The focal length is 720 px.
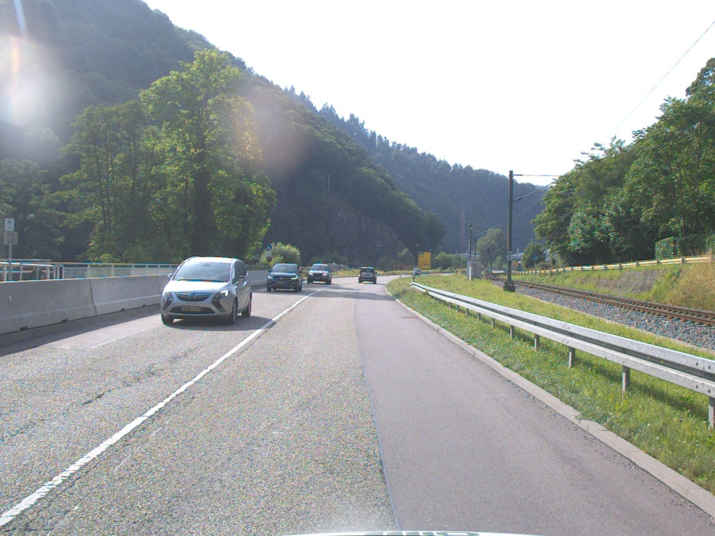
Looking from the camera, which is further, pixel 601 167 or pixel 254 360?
pixel 601 167

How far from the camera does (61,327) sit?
51.4 feet

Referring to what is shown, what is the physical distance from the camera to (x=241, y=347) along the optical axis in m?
13.8

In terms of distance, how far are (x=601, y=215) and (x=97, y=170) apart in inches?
1733

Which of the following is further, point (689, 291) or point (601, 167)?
point (601, 167)

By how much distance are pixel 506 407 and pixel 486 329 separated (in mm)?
7145

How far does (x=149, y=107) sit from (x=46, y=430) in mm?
54483

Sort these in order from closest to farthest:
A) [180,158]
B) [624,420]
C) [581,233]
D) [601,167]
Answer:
[624,420]
[180,158]
[581,233]
[601,167]

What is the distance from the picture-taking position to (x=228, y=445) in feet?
20.9

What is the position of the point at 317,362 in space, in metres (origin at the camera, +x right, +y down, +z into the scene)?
(-0.64, 1.46, 11.81)

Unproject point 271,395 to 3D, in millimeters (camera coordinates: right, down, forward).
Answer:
(-1040, 1465, 8739)

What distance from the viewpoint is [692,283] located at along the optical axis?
30.5 metres

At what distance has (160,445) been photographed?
6277 mm

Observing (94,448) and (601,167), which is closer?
(94,448)

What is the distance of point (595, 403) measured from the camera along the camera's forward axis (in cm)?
749

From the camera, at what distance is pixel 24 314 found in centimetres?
1425

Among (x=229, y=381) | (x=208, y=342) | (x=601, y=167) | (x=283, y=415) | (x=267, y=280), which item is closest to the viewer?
(x=283, y=415)

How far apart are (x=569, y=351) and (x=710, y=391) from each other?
4325 mm

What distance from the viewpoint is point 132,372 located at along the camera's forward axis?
1050 cm

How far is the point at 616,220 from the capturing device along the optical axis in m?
62.4

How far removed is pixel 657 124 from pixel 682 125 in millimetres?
1631

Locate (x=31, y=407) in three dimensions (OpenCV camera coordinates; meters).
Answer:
(-3.49, 1.43, 7.88)

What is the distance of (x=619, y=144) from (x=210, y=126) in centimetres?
4011
